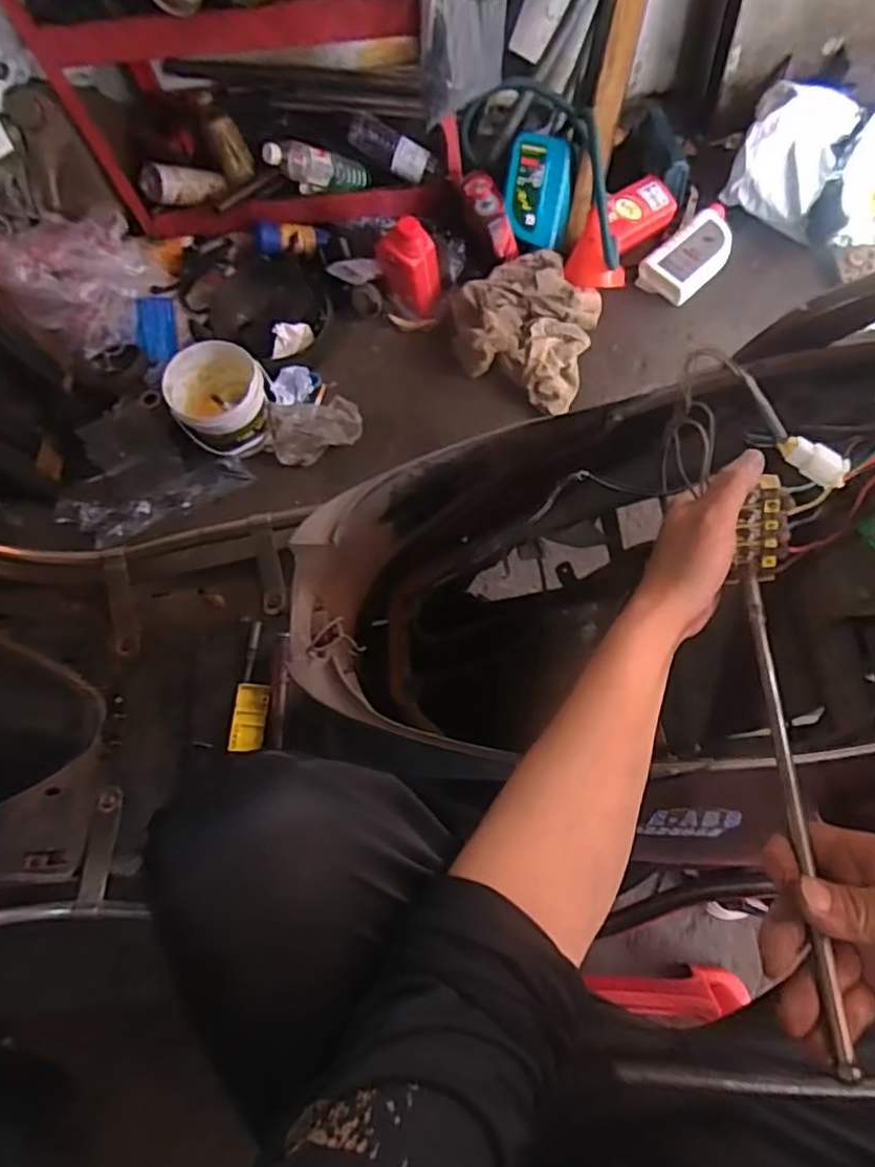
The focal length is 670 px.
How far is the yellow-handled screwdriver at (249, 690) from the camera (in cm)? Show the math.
Edge pixels: (260, 619), (239, 753)
True size parallel to the image plane: about 16.2 cm
Size in the image = sqrt((260 - 239)^2 + (753 - 619)^2) = 136 px
Distance = focal length * true size / size in the image = 670 * 16.2 / 136 = 79.8 cm
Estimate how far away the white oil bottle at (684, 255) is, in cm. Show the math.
Edge pixels: (636, 286), (726, 210)
True size parallel to the image plane: about 24.3 cm
Size in the image = sqrt((726 - 636)^2 + (286 - 210)^2) = 118 px
Distance = focal length * true size / size in the image = 670 * 24.3 / 118 = 138.0 cm
